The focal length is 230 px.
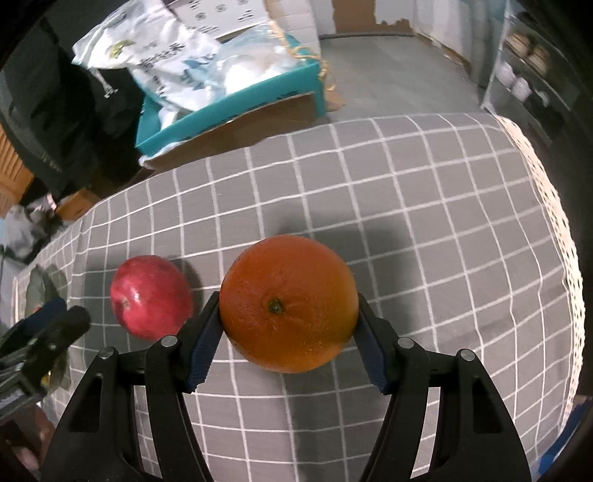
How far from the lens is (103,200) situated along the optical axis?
0.236m

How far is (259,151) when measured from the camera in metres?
0.196

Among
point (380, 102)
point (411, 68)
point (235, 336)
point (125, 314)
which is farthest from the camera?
point (411, 68)

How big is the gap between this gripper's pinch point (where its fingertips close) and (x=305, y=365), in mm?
44

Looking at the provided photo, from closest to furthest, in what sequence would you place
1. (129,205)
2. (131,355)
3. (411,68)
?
(131,355)
(129,205)
(411,68)

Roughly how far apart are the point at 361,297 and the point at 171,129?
1.238ft

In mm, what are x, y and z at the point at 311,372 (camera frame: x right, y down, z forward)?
(19, 99, 151)

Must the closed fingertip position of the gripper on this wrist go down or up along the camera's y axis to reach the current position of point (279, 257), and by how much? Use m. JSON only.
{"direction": "up", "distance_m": 0.029}

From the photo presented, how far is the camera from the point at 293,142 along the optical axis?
0.193m

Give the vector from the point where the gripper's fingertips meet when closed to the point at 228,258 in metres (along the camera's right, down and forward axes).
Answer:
(-0.052, -0.020, 0.065)

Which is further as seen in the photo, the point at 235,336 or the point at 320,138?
the point at 320,138

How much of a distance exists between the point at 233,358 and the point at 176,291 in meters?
0.071

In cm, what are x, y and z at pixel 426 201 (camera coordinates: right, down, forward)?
(11.9, -3.3, 16.7)

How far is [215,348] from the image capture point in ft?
0.300

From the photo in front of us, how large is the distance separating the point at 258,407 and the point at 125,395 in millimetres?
128

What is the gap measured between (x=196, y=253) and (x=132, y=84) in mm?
470

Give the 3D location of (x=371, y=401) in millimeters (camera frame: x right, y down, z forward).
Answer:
(63, 120, 130)

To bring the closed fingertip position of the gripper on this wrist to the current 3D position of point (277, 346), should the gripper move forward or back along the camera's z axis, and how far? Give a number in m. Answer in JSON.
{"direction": "back", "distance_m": 0.043}

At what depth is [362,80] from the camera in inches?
30.29

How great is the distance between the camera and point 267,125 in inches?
14.97

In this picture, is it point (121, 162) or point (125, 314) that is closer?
point (125, 314)

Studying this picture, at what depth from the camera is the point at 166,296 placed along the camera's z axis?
0.485 ft

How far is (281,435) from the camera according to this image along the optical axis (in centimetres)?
13.2

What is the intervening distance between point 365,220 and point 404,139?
86 mm

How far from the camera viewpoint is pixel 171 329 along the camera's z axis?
5.88 inches

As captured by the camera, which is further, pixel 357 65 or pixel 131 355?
pixel 357 65

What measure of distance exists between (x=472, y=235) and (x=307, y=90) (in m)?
0.335
